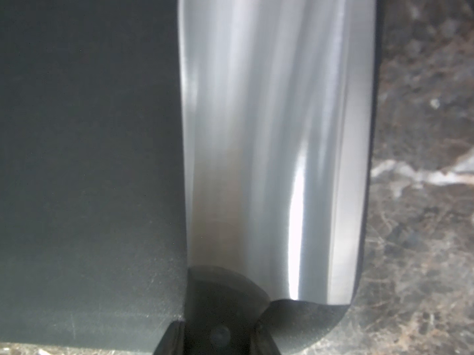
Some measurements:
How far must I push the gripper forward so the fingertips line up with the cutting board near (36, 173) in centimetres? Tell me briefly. 2.3 centimeters ahead.
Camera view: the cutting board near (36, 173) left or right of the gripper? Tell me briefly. The cutting board near (36, 173)? left.
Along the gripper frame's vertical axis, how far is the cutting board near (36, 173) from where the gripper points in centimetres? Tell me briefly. About 5.7 centimeters up.
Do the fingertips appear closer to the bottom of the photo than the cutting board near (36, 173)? Yes.
